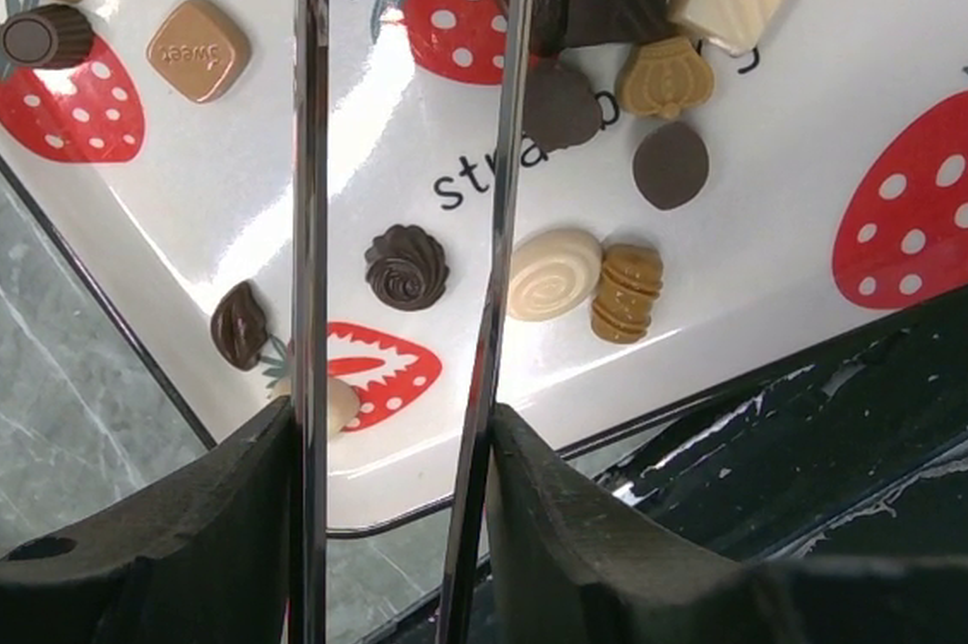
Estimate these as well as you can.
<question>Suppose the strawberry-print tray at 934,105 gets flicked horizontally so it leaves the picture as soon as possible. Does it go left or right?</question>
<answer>right</answer>
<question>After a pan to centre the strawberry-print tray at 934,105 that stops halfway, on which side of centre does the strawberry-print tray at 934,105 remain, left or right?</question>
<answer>right</answer>
